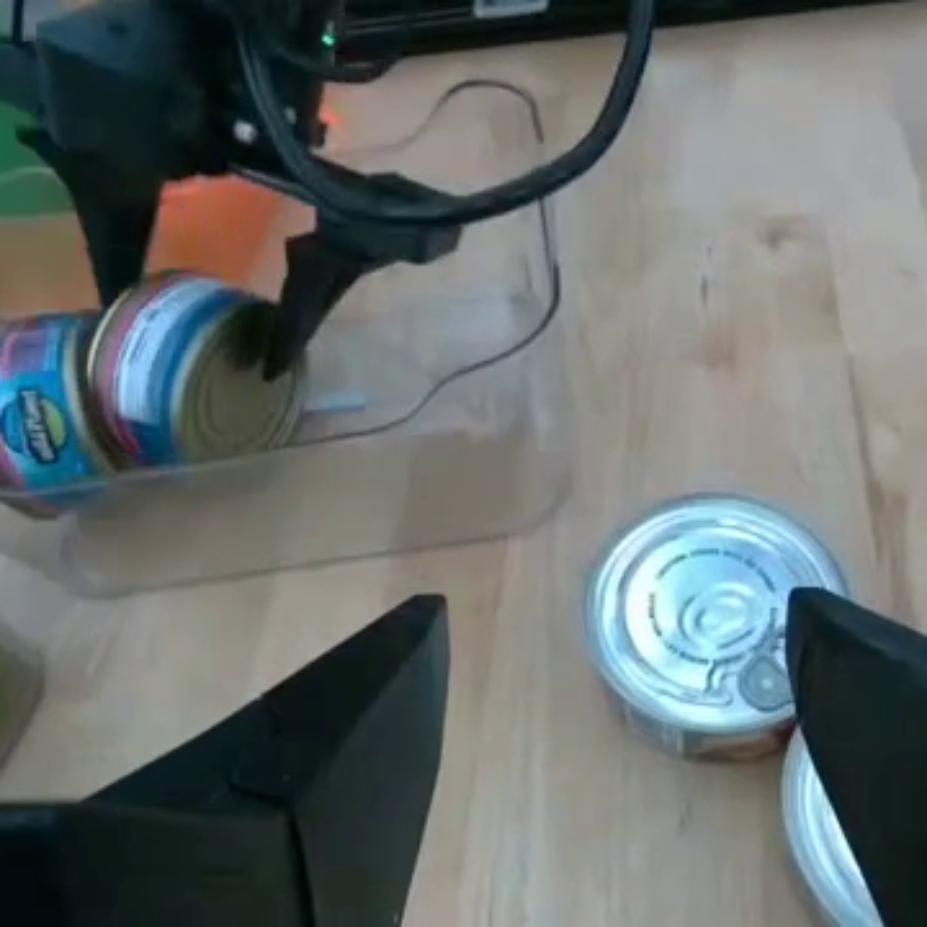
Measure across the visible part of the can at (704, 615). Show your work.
True size ~ 8.6 cm
Edge pixels: (657, 745), (747, 501)
Size in pixels = sqrt((747 - 657)**2 + (745 - 501)**2) = 260 px
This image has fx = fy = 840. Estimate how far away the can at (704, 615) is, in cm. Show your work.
Depth = focal length * true size / size in pixels = 840 * 8.6 / 260 = 27.8 cm
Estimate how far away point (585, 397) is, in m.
0.369
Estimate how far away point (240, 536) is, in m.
0.356
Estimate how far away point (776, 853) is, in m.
0.250
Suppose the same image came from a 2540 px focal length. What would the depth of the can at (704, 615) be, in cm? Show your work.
Depth = focal length * true size / size in pixels = 2540 * 8.6 / 260 = 84.0 cm
